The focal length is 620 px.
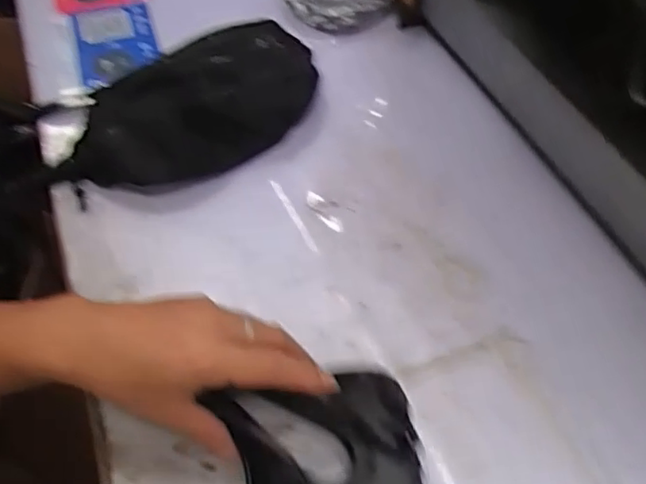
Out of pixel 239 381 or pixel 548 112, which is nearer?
pixel 239 381

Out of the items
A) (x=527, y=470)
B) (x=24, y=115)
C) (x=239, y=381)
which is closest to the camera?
(x=239, y=381)

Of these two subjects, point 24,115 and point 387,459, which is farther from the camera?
point 24,115

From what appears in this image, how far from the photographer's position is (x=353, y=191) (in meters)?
0.615

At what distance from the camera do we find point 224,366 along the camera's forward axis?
39.7 centimetres

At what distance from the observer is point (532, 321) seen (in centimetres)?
52.4

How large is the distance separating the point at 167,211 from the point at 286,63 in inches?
7.97

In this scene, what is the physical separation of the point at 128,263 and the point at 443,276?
0.914 ft

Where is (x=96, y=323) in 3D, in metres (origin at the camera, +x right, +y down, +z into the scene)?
(-0.148, 0.053, 0.405)

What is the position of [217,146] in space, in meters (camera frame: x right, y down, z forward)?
(-0.103, -0.093, 0.607)

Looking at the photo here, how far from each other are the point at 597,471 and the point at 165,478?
12.22 inches

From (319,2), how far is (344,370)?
0.494 metres

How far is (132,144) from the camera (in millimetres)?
595

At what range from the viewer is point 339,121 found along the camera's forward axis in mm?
673

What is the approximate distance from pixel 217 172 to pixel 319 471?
1.021 ft

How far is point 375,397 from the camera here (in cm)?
43.5

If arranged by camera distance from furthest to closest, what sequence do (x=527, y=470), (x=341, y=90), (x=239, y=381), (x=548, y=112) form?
(x=341, y=90), (x=548, y=112), (x=527, y=470), (x=239, y=381)

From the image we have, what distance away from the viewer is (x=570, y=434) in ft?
1.524

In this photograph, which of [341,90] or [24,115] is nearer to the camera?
[341,90]

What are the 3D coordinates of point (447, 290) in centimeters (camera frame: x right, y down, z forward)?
(10.9, 4.2, 54.7)

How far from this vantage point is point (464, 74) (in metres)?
0.713

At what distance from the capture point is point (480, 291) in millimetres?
545

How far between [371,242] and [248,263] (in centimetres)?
11.4
